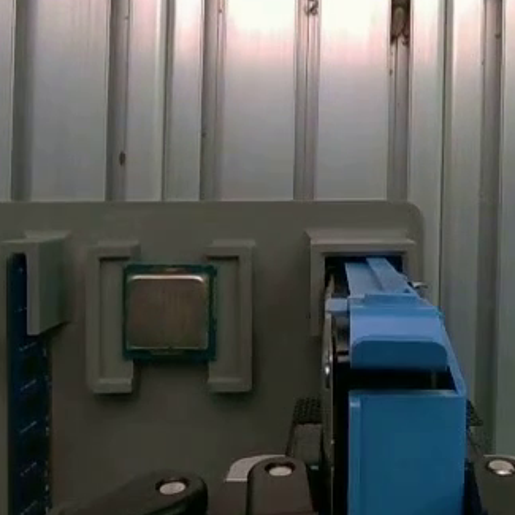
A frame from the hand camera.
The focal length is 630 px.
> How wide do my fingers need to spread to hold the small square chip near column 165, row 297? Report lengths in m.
0.034 meters
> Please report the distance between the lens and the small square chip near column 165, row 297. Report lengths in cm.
24.6 centimeters
